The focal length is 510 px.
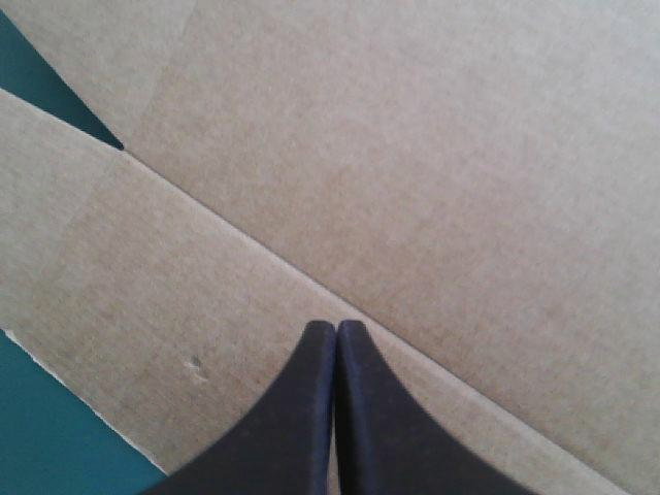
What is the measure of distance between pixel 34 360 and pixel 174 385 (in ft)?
0.201

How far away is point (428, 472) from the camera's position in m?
0.064

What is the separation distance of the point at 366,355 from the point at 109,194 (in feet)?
0.552

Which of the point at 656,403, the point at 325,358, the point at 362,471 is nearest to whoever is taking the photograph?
the point at 362,471

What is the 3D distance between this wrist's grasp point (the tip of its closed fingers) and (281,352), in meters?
0.092

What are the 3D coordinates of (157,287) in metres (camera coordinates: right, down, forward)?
(-0.073, 0.027, 0.218)

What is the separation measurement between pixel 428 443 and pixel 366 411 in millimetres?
12

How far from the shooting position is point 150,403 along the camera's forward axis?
0.688 ft

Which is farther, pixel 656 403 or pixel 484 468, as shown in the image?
pixel 656 403

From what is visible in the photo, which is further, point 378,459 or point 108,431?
point 108,431

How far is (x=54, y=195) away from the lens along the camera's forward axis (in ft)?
0.747

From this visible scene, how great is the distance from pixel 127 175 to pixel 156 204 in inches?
0.75

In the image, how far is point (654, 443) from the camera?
0.187 m

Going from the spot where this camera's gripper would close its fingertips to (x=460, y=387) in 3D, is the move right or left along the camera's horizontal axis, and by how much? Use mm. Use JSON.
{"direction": "right", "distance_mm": 50}

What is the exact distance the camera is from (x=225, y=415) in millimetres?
207

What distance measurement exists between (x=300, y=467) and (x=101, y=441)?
17.8cm

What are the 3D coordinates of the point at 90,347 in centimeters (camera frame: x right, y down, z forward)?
(-10.1, 5.2, 21.6)

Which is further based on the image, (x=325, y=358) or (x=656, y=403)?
(x=656, y=403)

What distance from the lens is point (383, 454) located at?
0.068m

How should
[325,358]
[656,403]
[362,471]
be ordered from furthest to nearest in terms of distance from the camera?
[656,403]
[325,358]
[362,471]

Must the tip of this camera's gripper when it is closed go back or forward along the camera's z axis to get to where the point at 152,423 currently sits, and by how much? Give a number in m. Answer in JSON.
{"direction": "forward", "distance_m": 0.086}

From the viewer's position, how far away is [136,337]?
21.6cm

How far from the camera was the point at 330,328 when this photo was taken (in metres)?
0.113

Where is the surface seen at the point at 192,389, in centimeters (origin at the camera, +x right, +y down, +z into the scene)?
(-5.6, 6.8, 21.0)

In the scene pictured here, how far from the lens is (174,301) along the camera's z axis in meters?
0.217

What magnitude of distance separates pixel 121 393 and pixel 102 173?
95 millimetres

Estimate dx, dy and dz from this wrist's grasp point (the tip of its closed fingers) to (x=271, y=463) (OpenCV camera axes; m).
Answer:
(-0.009, -0.002, -0.057)
